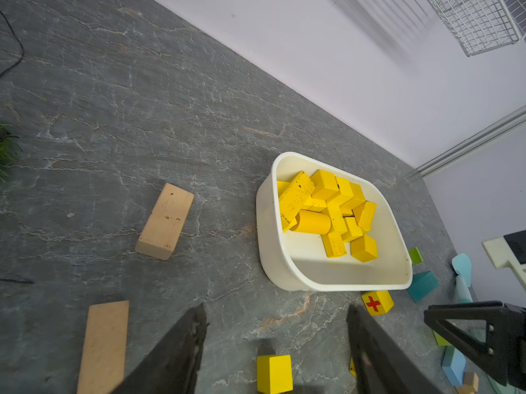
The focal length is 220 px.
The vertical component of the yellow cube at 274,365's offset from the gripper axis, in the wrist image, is 0.133 m down.
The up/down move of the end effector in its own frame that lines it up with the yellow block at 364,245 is 0.138 m down.
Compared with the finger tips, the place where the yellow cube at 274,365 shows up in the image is lower.
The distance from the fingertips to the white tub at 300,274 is 0.120 m.
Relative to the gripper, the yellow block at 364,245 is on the right.
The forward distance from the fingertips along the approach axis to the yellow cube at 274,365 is 0.051 m.
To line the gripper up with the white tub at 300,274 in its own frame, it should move 0.027 m right and 0.071 m down.
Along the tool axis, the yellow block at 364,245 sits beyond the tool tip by 0.216 m.
